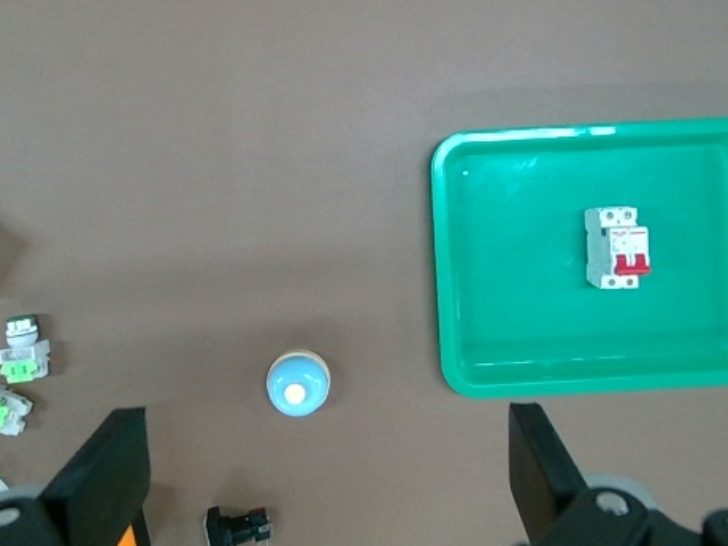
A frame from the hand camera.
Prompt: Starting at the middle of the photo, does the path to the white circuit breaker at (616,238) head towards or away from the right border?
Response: Towards.

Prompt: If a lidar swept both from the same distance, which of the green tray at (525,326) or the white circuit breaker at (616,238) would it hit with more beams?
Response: The green tray.

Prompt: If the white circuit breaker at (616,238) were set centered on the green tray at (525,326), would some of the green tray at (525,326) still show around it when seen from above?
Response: Yes.

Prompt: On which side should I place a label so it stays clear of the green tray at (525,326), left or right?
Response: Left.

